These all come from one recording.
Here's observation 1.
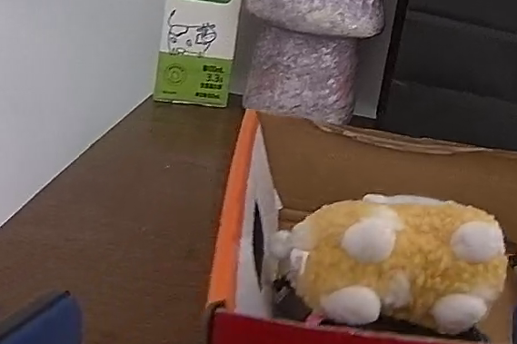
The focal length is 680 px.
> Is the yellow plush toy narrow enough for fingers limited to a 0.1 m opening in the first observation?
yes
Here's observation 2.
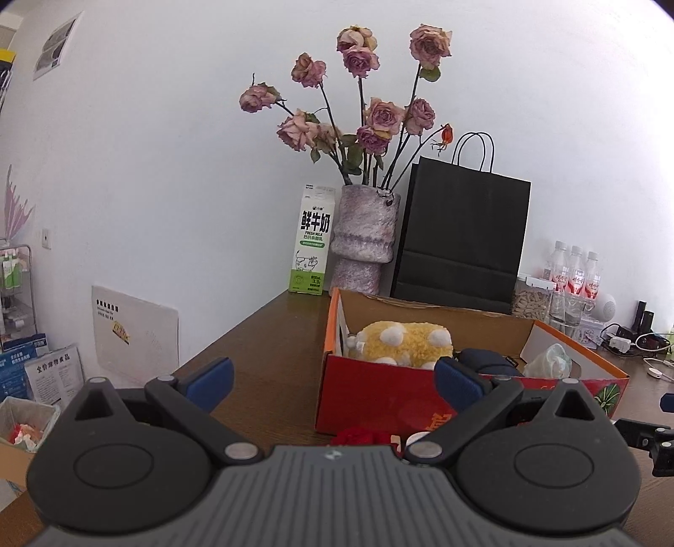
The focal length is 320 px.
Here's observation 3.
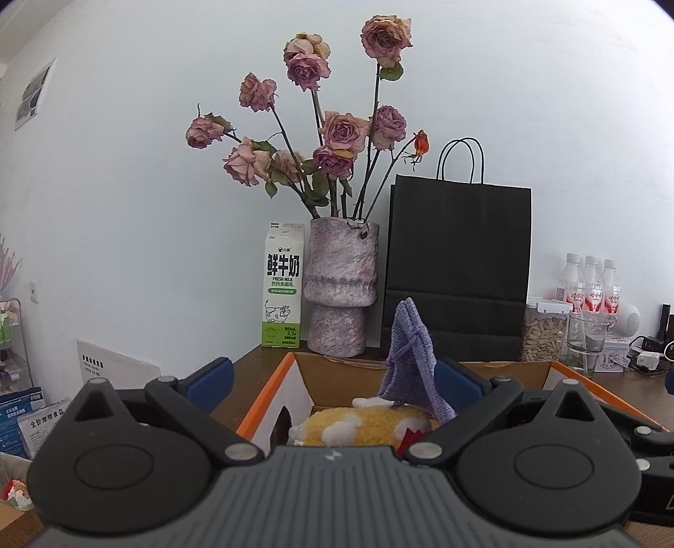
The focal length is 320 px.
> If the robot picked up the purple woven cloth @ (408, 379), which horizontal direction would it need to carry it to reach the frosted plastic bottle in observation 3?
right
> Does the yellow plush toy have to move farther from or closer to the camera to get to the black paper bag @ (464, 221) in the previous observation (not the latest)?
farther
